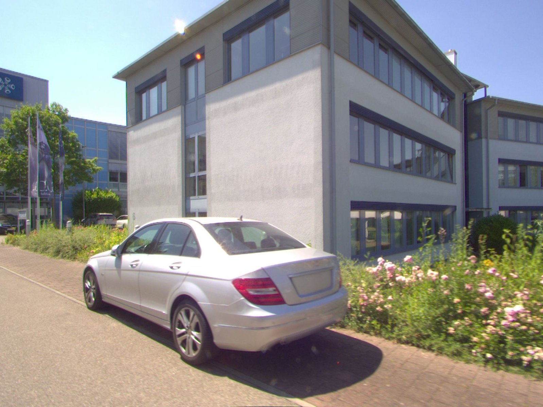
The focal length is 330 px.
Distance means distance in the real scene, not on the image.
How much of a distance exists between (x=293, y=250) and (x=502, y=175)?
83.9 feet

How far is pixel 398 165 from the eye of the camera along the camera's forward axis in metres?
14.3

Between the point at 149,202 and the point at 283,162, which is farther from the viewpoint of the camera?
the point at 149,202

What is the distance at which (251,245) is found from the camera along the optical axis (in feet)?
11.6

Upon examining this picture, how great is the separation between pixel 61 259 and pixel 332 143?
9.27 meters

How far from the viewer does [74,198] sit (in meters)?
36.2

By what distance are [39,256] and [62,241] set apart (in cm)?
82

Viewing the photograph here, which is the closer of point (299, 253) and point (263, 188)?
point (299, 253)

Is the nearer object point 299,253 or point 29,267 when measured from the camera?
point 299,253

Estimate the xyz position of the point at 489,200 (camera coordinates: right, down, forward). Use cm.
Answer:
(1464, -19, 2260)

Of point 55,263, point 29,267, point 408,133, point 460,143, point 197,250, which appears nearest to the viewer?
point 197,250

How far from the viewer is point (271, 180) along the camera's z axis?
444 inches

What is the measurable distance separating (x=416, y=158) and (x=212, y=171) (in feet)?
31.1

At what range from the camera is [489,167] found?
2265 centimetres

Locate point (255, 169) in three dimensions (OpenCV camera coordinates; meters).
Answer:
(-0.57, -1.16, 11.79)

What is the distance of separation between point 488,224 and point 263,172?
47.3 ft

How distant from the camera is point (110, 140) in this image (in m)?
39.1

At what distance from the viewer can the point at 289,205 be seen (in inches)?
422

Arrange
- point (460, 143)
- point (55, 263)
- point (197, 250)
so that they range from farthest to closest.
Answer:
point (460, 143) > point (55, 263) > point (197, 250)

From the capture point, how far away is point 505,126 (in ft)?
78.3

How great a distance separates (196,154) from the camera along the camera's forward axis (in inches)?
575

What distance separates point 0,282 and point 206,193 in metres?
7.68

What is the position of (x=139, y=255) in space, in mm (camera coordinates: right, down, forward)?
(-1714, 648, 4275)
